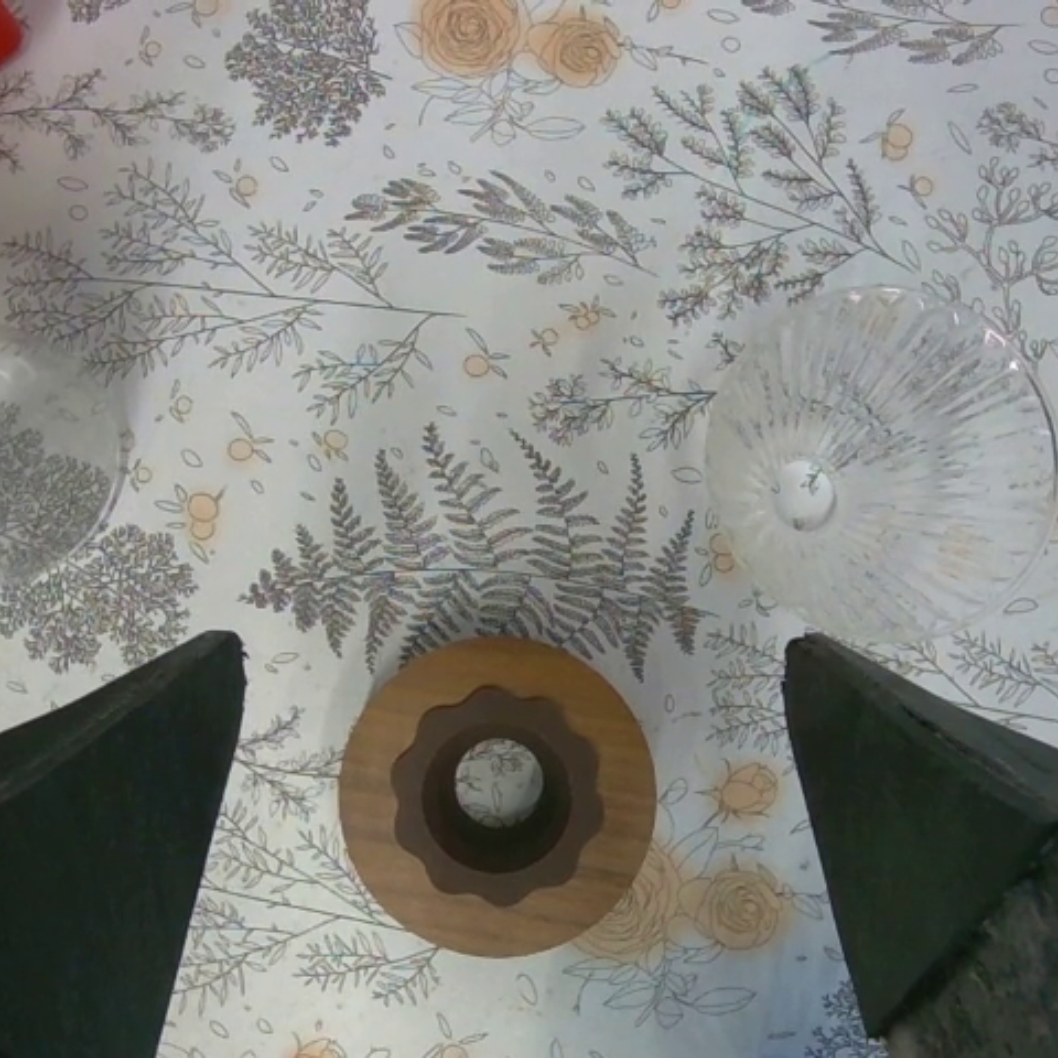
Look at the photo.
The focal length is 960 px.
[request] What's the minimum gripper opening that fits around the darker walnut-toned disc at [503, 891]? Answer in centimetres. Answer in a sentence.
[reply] The width of the darker walnut-toned disc at [503, 891] is 9.9 cm.
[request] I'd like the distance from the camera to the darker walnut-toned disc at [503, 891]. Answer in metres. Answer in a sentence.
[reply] Seen from the camera, the darker walnut-toned disc at [503, 891] lies at a depth of 0.295 m.
